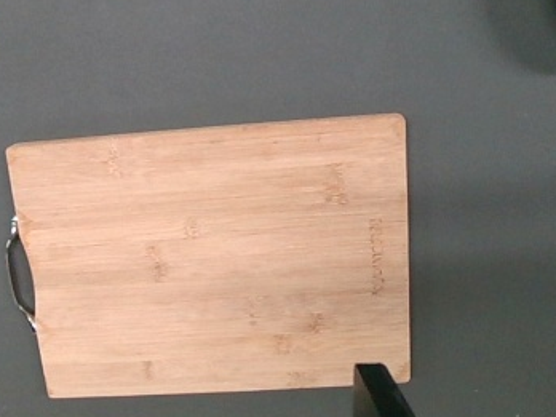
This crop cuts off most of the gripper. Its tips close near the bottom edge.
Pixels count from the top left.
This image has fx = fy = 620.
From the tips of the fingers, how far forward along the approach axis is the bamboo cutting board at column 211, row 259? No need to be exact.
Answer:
14 in.
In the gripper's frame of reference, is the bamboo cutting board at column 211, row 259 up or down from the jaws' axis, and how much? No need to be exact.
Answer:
Down by 2 in.
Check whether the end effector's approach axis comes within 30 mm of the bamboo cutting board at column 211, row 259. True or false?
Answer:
False.
